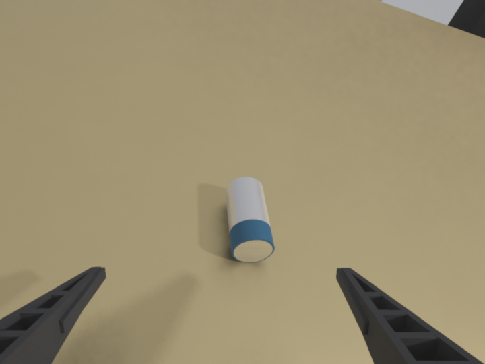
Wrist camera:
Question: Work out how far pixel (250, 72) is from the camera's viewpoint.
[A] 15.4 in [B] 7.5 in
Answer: A

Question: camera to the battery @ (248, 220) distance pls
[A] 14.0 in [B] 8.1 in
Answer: B

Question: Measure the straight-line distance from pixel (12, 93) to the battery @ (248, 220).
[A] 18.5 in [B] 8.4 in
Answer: B

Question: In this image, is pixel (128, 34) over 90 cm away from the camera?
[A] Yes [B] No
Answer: B

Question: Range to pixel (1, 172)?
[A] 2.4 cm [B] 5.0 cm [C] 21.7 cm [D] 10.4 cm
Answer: C

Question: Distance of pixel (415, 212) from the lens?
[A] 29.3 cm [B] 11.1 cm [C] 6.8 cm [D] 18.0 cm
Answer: A

